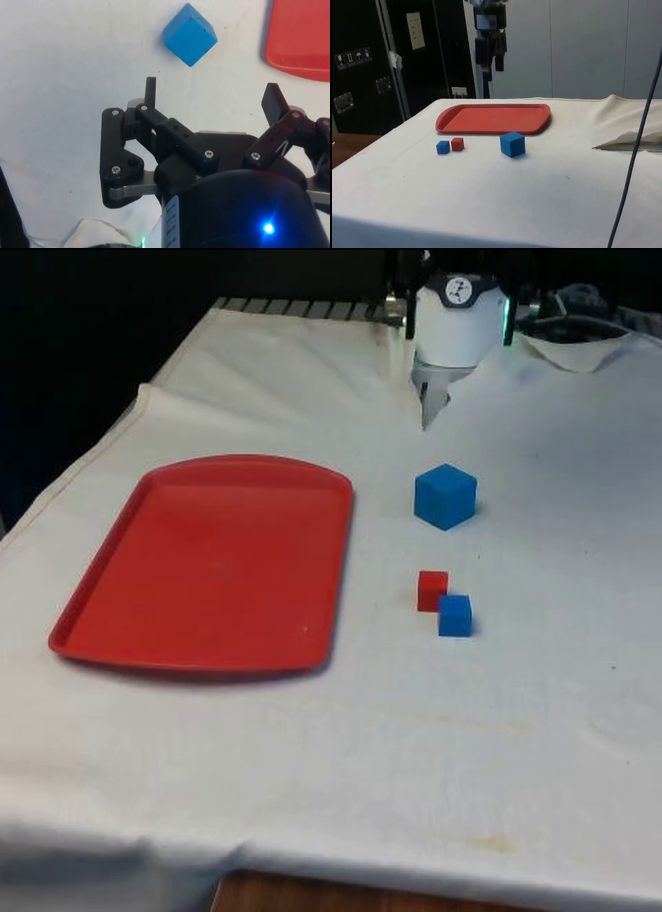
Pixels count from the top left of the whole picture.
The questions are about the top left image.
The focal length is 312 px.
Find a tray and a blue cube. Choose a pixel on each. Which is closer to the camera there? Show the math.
Tray: pixel (301, 38), depth ≈ 44.7 cm
Blue cube: pixel (189, 34), depth ≈ 39.8 cm
Depths: 39.8 < 44.7
Closer: blue cube
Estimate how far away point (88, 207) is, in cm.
68.2
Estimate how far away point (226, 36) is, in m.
0.45
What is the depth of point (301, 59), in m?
0.46
